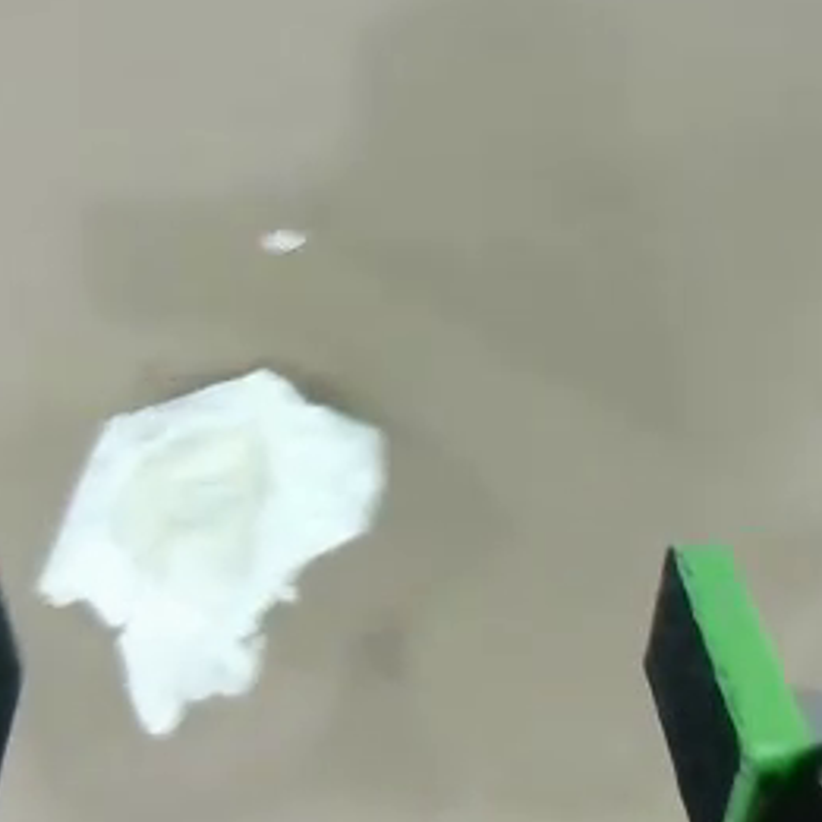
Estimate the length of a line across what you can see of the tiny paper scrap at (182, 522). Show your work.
Physical size ≈ 5.8 cm
Edge pixels: (93, 458), (287, 598)
Apparent size = √((287 − 93)² + (598 − 458)²) = 239 px
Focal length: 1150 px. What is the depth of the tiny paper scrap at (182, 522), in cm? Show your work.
Depth = focal length × physical size / apparent size = 1150 × 5.8 / 239 = 27.9 cm
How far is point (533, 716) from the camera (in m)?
0.289
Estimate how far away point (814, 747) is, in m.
0.102
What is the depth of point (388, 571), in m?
0.276
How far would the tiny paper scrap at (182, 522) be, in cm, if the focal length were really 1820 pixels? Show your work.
Depth = focal length × physical size / apparent size = 1820 × 5.8 / 239 = 44.2 cm
